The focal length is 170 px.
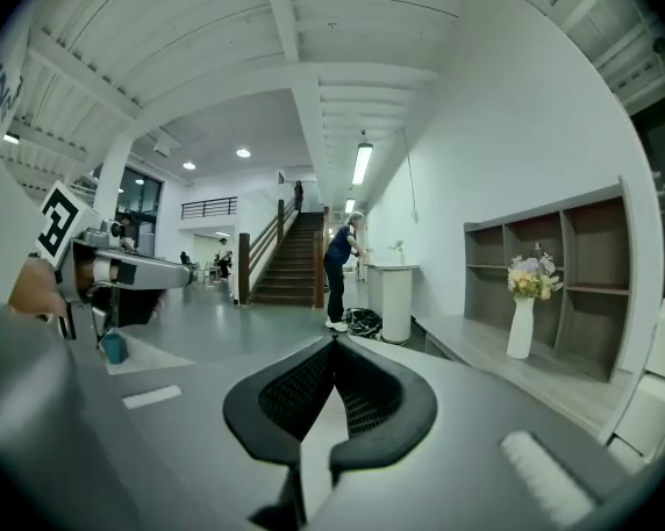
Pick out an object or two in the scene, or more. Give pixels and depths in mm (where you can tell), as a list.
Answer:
- vase [524, 321]
- staircase [290, 259]: 3666 mm

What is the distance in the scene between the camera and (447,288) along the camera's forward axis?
130.7cm

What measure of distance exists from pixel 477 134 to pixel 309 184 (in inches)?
180.86

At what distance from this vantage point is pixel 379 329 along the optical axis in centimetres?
175.1

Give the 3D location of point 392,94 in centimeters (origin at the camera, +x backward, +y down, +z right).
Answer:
(-129.6, -179.1, 63.4)

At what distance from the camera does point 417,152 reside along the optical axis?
5.122 ft

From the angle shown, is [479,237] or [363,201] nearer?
[479,237]

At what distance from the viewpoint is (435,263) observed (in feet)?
4.867

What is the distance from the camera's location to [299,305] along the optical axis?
2871 mm

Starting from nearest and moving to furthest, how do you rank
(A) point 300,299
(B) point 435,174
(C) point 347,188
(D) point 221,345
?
(B) point 435,174, (D) point 221,345, (A) point 300,299, (C) point 347,188

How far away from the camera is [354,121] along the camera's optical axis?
1.763 meters

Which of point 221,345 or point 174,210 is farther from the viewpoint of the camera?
point 174,210

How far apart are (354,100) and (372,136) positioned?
28.43 inches

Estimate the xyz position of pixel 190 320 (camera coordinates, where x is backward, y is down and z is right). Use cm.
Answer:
(-198.7, 78.2, -194.1)

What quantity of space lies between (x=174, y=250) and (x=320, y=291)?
5.564 meters

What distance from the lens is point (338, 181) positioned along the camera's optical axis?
3.606 metres

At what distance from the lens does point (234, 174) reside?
496.0cm

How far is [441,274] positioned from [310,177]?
15.061ft
